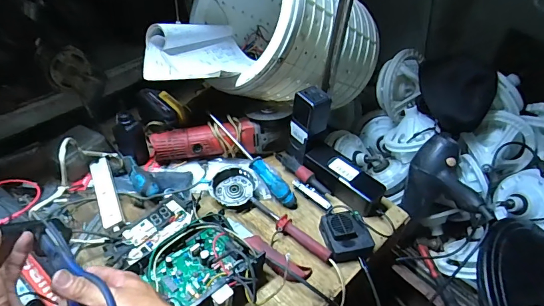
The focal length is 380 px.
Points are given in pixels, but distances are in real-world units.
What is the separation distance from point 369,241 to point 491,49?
0.744m

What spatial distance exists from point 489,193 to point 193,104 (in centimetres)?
66.9

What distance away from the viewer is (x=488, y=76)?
0.739m

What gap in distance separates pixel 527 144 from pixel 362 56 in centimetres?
38.8

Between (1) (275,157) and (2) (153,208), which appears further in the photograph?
(1) (275,157)

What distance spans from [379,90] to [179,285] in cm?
61.2

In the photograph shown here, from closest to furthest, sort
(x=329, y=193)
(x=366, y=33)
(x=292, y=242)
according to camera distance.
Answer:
(x=292, y=242)
(x=329, y=193)
(x=366, y=33)

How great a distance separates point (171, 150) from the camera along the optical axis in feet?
2.390

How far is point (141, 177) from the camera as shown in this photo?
2.238ft

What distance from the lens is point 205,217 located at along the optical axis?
2.115 feet

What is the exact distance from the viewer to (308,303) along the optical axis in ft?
1.884

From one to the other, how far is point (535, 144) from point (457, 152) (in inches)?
7.38

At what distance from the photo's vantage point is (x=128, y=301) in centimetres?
39.4

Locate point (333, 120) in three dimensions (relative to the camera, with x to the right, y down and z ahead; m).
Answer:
(0.163, -0.084, 0.996)

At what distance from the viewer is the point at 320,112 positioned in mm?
706

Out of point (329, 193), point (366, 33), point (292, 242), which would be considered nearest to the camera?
point (292, 242)

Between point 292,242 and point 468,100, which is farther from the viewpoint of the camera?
point 468,100

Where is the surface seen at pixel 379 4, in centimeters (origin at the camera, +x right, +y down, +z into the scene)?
(31.6, -43.4, 111.7)

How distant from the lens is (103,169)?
2.312 feet

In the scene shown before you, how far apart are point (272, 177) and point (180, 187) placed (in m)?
0.172

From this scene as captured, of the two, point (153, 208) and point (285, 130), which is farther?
point (285, 130)

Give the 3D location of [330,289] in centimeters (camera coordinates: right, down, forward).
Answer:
(9.4, 21.9, 59.1)

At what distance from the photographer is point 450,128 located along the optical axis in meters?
0.807
